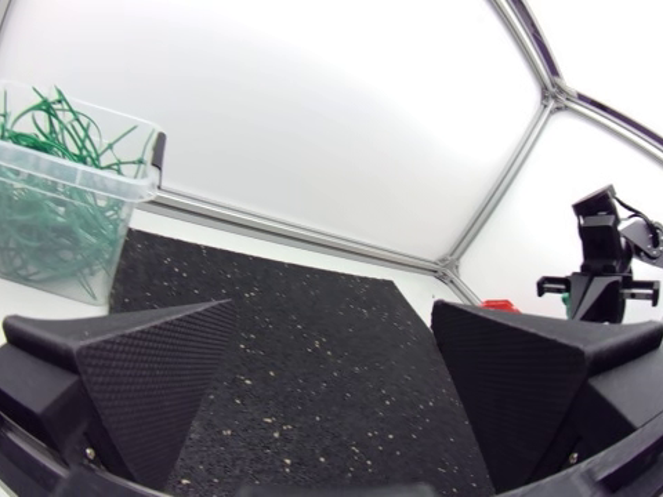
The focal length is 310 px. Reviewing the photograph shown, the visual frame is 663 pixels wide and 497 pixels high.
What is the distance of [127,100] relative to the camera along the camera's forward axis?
1.285ft

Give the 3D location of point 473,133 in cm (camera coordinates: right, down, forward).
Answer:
(39.3, -31.3, 76.1)

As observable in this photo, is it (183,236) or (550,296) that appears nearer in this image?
(183,236)

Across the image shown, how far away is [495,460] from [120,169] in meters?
0.434

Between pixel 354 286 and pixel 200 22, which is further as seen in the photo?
pixel 354 286

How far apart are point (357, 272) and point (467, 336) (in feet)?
2.169

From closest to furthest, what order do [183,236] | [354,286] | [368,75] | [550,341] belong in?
1. [550,341]
2. [183,236]
3. [368,75]
4. [354,286]

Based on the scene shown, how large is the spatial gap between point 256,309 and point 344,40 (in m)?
0.487

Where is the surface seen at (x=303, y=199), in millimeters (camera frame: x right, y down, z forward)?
(-61, -106, 671)

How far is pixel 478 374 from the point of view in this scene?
0.240 feet

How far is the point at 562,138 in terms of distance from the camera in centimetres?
77.0

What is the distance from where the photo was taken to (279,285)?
1.667ft

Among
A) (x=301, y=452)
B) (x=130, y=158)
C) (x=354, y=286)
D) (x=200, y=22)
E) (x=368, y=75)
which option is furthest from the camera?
(x=354, y=286)

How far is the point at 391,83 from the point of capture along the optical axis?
0.577 meters

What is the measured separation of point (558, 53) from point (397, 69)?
0.555 metres

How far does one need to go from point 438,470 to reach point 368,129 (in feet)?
2.069

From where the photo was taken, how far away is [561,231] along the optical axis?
2.501 feet

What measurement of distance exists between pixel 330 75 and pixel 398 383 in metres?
0.545

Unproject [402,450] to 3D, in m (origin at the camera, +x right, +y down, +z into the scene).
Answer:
(0.089, 0.258, 0.331)

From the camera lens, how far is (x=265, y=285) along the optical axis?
48.8 cm

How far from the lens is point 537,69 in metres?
0.679

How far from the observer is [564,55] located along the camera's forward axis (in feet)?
1.915

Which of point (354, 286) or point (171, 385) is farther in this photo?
point (354, 286)
